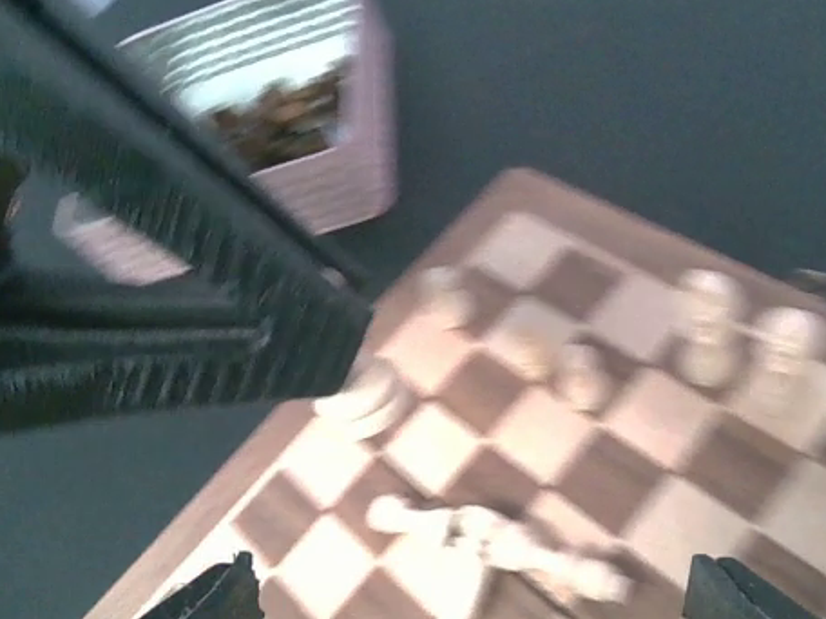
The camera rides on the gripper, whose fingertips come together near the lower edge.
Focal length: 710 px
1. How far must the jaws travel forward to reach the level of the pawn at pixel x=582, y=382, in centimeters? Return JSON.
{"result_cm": 14.7}
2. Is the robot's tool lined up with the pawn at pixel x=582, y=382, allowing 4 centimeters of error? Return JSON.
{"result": false}
